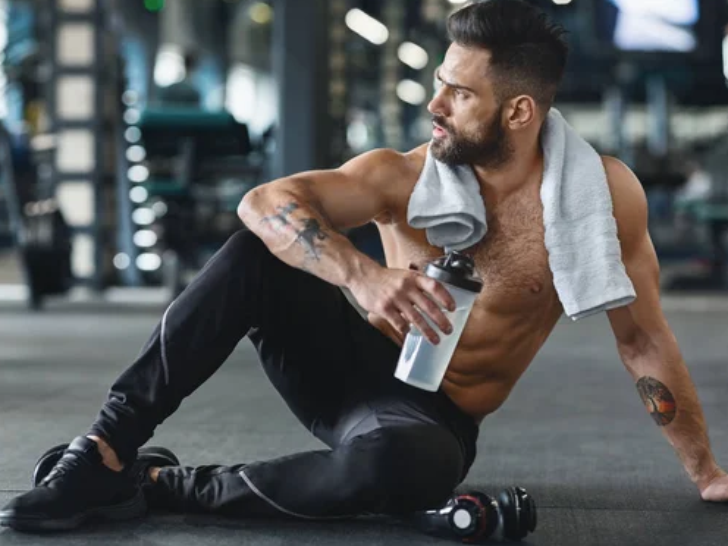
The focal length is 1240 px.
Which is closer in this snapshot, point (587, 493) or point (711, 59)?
point (587, 493)

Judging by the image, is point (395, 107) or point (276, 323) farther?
point (395, 107)

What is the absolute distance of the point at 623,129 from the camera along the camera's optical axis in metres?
11.3

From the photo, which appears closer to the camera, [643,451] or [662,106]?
[643,451]

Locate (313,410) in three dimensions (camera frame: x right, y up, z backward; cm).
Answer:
(-8, -22, -196)

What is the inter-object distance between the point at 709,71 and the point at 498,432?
817 cm

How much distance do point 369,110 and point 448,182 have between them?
2003cm

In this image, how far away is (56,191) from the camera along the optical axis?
781 cm

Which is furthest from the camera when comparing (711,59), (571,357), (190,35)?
(190,35)

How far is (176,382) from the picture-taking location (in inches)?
69.0

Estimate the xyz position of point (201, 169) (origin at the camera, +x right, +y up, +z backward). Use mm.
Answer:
(-848, 541, -6496)

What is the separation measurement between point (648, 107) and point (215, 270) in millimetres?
19000

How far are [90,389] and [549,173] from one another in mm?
2015

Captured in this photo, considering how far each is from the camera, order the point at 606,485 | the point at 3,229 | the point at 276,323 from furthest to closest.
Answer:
1. the point at 3,229
2. the point at 606,485
3. the point at 276,323

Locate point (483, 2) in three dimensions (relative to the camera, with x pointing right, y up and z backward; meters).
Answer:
(0.18, 0.40, -1.84)

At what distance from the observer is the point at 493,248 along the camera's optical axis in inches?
74.6

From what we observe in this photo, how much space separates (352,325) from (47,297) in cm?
492

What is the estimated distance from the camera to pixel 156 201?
672 centimetres

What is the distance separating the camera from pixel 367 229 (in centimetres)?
682

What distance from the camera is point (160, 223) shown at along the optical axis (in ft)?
20.6

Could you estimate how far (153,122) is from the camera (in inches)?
247

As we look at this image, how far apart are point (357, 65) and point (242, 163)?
11.4 metres

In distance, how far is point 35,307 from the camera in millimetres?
6347
